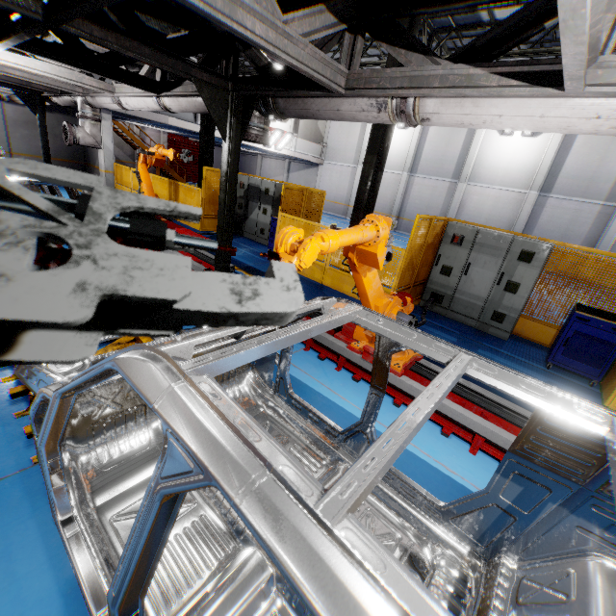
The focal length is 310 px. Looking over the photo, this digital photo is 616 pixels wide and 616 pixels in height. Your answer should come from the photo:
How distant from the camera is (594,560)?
5.16 ft

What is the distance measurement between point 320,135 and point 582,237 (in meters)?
20.1

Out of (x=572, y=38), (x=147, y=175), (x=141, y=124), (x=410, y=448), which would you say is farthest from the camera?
(x=141, y=124)

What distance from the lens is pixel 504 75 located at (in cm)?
237

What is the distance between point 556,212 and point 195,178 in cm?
2991

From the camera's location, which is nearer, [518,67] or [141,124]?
[518,67]

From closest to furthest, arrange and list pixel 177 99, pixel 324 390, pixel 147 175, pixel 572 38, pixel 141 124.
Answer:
1. pixel 572 38
2. pixel 324 390
3. pixel 177 99
4. pixel 147 175
5. pixel 141 124

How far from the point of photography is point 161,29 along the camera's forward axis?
4719 millimetres

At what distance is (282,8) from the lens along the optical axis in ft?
11.3

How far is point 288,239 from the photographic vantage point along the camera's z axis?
2139 millimetres

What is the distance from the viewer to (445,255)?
740cm

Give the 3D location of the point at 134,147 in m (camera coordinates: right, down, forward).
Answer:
(-14.43, -13.31, 25.58)

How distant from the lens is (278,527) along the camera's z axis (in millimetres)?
675

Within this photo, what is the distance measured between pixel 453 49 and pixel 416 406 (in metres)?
19.1

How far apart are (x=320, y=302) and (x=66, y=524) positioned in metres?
1.86

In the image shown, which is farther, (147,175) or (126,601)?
(147,175)

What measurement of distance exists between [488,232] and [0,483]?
824 centimetres

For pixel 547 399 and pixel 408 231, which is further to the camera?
pixel 408 231

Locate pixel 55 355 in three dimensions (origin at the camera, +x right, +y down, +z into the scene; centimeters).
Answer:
(-27, 5, 33)

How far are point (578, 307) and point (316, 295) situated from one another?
5169 millimetres

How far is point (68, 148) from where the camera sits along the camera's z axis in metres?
16.9

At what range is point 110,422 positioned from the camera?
223cm

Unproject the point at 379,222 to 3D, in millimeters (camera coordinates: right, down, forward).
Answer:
(633, -752, 2721)
